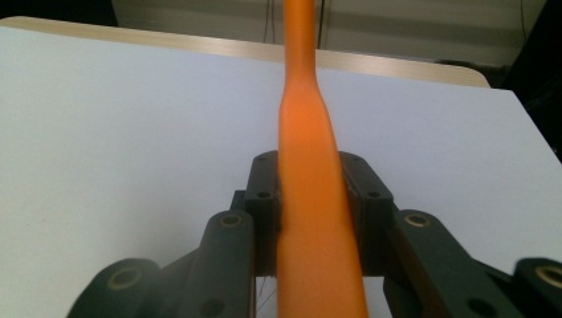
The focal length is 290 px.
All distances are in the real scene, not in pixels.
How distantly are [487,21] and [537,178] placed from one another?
125.1 cm

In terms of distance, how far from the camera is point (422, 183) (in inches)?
8.04

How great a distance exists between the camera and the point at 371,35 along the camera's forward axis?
4.280 ft

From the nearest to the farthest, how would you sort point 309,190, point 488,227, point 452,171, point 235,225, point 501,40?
1. point 235,225
2. point 309,190
3. point 488,227
4. point 452,171
5. point 501,40

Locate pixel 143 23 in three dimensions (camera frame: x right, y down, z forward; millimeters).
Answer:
(-705, -698, 1476)

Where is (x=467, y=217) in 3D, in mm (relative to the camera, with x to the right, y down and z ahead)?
(120, 38, 183)

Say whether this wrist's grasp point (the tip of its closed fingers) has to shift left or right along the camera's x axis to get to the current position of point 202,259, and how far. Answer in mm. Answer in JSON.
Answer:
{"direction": "left", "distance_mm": 25}

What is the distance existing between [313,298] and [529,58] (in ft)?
4.353

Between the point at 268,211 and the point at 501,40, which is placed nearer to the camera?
the point at 268,211

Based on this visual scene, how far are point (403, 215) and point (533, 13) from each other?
1.467 meters

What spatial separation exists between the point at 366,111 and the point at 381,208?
0.209m

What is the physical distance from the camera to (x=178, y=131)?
24.6 cm

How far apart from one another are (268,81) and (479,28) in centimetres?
125.4

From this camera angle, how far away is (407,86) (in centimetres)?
30.3

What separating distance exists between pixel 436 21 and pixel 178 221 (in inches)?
54.23

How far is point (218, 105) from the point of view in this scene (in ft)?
0.905

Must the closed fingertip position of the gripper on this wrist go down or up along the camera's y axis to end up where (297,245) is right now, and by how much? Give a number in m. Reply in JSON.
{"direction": "down", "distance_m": 0.017}

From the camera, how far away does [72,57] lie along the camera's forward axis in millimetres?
351

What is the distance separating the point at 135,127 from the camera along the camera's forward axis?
24.9 cm

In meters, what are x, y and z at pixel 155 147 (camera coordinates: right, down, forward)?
(-0.100, -0.008, 0.230)

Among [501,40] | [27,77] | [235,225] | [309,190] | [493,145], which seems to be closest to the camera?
[235,225]

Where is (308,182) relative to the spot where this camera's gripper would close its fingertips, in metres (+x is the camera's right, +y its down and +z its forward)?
(0.000, 0.001, -0.020)

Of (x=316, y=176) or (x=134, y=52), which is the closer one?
(x=316, y=176)

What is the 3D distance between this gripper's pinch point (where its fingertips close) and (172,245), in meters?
0.100

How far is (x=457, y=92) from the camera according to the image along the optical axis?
29.5 cm

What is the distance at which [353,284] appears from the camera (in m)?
0.070

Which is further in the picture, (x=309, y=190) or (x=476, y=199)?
(x=476, y=199)
